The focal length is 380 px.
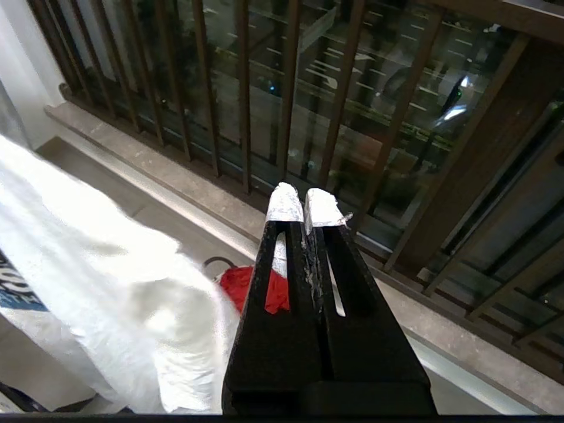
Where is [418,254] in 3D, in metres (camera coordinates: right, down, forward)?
(0.358, 0.113, 1.018)

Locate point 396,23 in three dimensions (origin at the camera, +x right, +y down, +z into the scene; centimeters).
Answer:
(20.0, -33.0, 67.0)

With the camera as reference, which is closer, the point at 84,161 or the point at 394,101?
the point at 394,101

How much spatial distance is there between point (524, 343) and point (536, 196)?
1.489 ft

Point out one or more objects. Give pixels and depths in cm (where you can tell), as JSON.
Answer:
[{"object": "shirt", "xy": [67, 246]}, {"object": "stone sill", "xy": [221, 200], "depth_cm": 124.4}]

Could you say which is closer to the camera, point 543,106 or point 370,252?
point 543,106

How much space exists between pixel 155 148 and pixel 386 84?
0.877 m

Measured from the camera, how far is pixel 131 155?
1326mm

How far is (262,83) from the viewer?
3.095 ft

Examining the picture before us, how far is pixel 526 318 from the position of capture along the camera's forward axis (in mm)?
958

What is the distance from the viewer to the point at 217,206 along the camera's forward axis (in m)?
1.237

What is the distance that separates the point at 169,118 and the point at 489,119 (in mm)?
950

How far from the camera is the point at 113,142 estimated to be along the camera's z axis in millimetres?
1352

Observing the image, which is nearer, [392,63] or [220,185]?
[392,63]

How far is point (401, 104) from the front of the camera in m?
0.770

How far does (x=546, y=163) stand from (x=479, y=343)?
0.561 meters

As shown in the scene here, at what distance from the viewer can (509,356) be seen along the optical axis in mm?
1003

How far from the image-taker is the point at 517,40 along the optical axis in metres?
0.559
